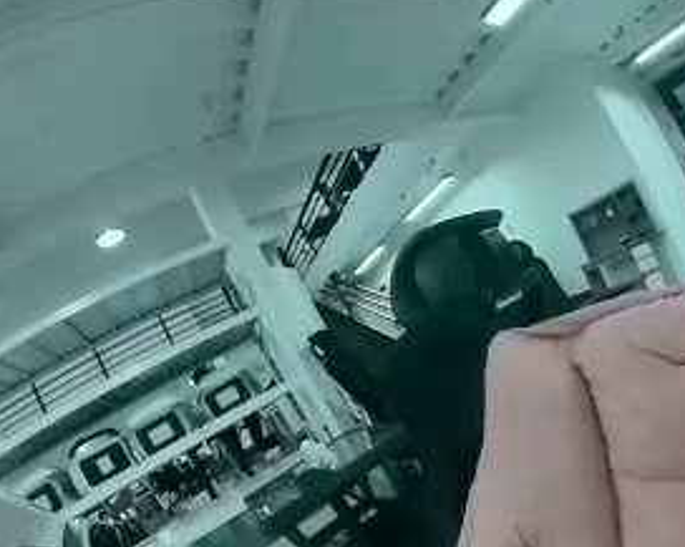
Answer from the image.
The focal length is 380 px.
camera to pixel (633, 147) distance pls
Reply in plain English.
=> Relative to the camera, pixel (633, 147) sits at a depth of 3.360 metres.
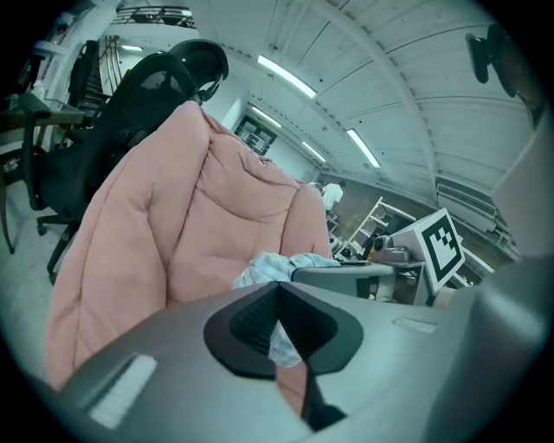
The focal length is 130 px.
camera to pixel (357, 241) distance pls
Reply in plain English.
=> Relative to the camera, pixel (357, 241) sits at a depth of 3.138 metres.
